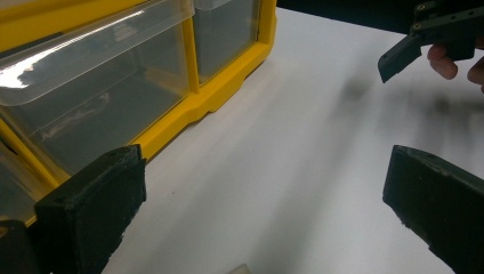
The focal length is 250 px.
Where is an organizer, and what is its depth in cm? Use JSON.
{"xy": [91, 85], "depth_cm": 12.8}
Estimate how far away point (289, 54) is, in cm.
33.0
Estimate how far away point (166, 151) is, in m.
0.203
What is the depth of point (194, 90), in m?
0.213
